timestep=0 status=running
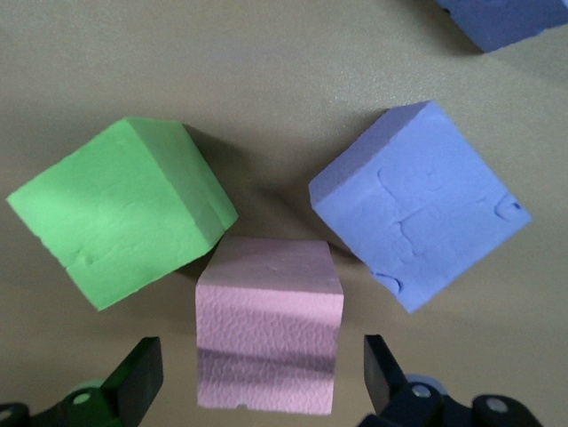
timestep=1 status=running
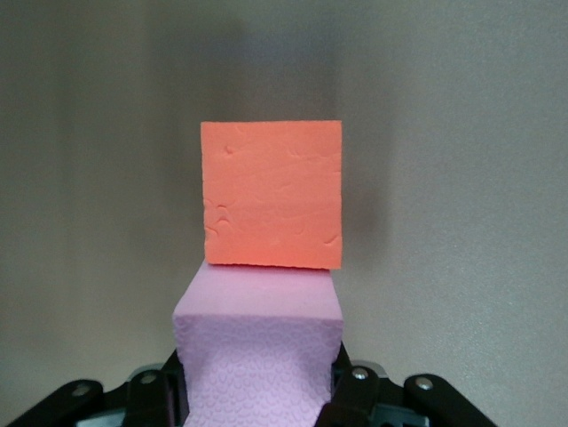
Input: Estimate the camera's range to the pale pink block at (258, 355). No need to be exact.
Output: 125 millimetres
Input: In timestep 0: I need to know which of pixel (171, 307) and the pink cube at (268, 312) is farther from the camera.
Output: Pixel (171, 307)
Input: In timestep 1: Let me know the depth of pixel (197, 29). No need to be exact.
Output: 212 millimetres
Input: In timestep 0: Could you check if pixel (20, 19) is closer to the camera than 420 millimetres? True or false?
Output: True
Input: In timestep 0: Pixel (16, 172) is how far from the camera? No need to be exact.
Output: 189 millimetres
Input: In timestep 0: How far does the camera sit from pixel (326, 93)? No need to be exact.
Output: 174 millimetres
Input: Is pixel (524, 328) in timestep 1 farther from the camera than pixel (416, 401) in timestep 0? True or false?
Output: True
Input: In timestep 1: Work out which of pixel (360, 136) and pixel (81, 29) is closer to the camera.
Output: Pixel (360, 136)
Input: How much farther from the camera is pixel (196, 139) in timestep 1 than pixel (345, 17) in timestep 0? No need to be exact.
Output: 54 millimetres
